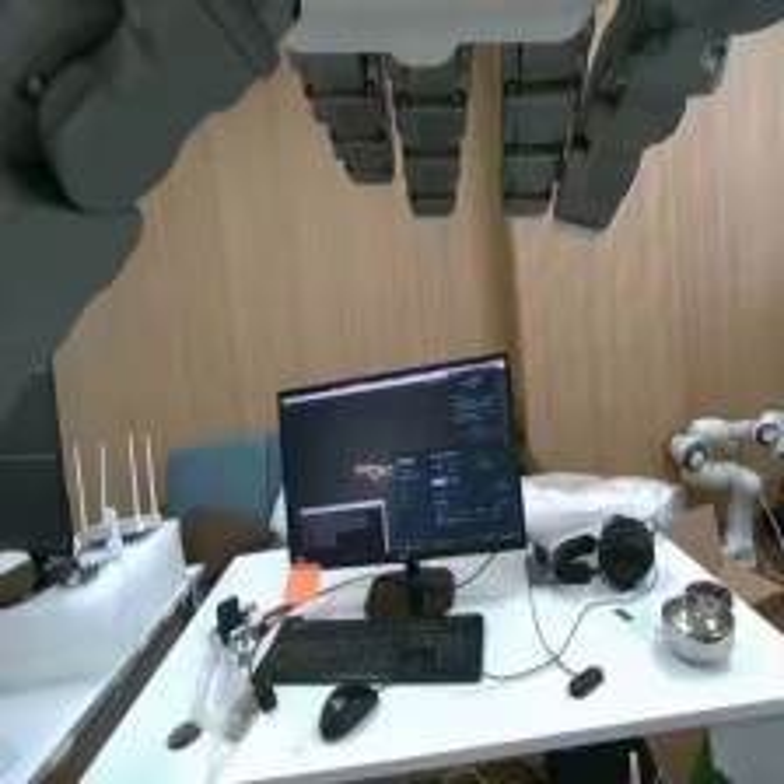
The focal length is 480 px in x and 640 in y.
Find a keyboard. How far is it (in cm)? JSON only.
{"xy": [376, 649], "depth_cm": 95.6}
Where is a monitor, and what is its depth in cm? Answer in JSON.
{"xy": [400, 470], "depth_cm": 110.7}
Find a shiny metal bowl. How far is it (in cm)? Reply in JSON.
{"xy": [698, 624], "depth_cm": 81.9}
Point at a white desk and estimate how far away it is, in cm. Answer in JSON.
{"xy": [533, 701], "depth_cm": 78.9}
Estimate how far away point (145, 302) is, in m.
2.861
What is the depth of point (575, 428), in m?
2.626
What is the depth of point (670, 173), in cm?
252.0
